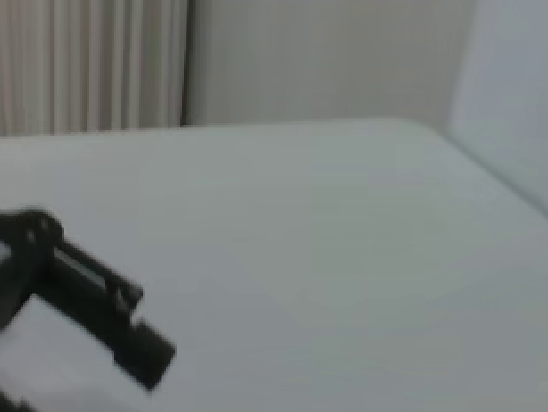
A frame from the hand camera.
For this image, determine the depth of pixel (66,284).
Maybe 384 mm.
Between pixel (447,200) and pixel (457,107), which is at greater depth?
It would be pixel (457,107).
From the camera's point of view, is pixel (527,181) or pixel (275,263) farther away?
Probably pixel (527,181).
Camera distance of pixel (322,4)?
I'd say 1673 mm.
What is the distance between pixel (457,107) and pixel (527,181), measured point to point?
Roughly 103 mm.
